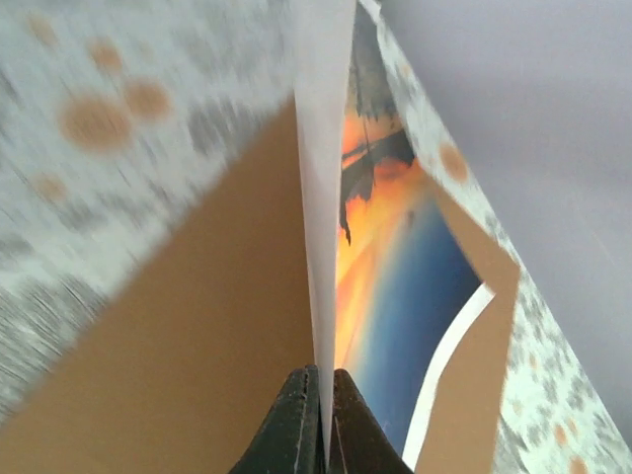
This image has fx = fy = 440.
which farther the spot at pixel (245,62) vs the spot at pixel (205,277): The spot at pixel (245,62).
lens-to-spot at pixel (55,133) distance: 248 mm.
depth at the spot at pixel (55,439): 196 mm.
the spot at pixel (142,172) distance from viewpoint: 271 mm.
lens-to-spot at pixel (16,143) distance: 234 mm.
